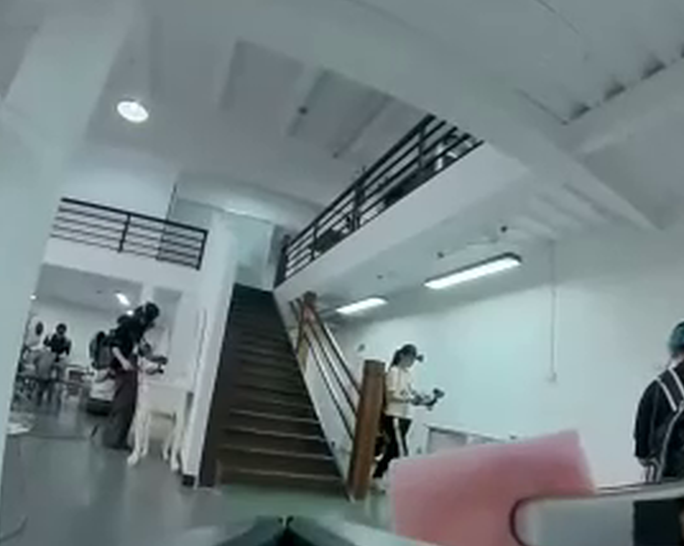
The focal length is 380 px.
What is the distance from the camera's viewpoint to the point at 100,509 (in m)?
1.667

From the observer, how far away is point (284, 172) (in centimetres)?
634.8

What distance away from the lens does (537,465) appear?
18.0cm

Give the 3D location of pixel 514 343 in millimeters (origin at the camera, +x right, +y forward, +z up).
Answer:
(1658, 3581, -634)

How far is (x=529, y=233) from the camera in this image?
3516mm

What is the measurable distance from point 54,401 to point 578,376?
5.902m

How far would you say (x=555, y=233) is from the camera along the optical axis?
11.264ft

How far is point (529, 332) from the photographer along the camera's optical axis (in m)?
3.485

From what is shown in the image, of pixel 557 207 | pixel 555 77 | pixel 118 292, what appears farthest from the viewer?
pixel 118 292

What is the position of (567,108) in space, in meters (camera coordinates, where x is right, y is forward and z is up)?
(1.300, 2.078, 0.959)

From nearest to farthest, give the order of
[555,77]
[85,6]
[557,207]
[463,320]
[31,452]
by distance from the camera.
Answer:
1. [85,6]
2. [555,77]
3. [31,452]
4. [557,207]
5. [463,320]

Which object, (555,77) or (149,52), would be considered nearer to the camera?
(555,77)

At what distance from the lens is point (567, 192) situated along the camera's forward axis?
9.345 feet

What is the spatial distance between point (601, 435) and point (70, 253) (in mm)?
6882

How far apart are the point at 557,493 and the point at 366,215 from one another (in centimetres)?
462.8

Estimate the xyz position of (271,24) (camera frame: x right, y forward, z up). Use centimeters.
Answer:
(-26.8, 153.8, 108.3)

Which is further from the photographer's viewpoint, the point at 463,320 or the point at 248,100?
the point at 248,100

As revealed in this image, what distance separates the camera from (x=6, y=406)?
867mm

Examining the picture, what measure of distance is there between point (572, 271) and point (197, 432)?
3.454m

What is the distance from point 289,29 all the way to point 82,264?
17.358 ft

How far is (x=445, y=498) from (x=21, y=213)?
4.170ft

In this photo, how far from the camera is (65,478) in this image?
1914mm
